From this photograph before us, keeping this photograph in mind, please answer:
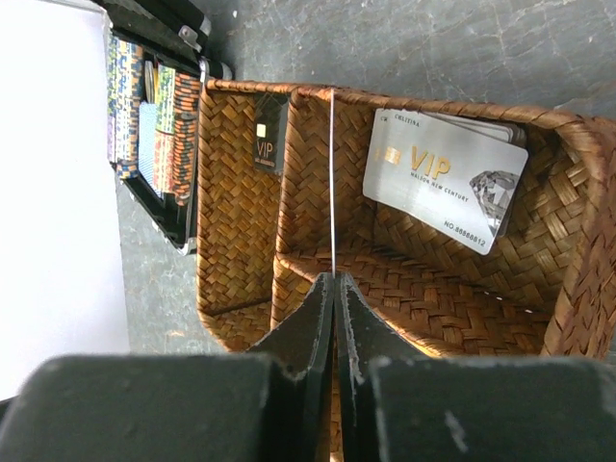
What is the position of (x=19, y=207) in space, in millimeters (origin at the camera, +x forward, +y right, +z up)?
(769, -508, 42)

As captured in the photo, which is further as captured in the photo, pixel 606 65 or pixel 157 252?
pixel 157 252

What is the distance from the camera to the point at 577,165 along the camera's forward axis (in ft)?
0.58

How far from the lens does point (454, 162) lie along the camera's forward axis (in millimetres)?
206

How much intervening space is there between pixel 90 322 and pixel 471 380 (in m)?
0.97

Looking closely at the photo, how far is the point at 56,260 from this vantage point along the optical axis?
81.6cm

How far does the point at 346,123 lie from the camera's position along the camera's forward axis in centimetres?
24.3

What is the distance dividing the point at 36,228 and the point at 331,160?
29.61 inches

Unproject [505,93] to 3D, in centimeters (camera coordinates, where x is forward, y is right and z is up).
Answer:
(20.4, 10.1, 7.0)

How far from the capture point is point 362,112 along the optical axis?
248 mm

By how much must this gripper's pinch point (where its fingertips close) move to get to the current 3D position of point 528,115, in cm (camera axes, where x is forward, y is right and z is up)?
(-2.8, 5.7, 5.3)

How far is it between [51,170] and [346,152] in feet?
2.40

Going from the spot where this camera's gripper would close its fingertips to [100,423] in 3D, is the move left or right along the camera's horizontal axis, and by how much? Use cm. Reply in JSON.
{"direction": "left", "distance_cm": 2.6}

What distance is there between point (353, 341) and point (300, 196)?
0.526 ft

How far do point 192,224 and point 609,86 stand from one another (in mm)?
379

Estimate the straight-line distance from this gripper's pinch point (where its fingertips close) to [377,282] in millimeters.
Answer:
73

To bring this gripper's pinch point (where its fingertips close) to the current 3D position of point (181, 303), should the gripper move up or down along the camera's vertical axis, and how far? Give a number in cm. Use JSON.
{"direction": "down", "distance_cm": 8.4}

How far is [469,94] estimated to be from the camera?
0.22 m

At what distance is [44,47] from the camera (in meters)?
0.75

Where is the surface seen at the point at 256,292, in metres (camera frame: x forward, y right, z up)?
(0.374, -0.045, -0.054)

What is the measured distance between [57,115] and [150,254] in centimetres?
33.5

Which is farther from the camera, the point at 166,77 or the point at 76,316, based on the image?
the point at 76,316

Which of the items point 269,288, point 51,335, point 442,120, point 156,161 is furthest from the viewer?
point 51,335

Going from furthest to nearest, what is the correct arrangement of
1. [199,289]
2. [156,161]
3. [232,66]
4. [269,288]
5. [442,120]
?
[156,161] > [232,66] > [269,288] > [199,289] > [442,120]

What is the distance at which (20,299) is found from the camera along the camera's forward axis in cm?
79.4

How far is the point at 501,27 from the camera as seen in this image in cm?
20.1

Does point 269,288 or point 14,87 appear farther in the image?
point 14,87
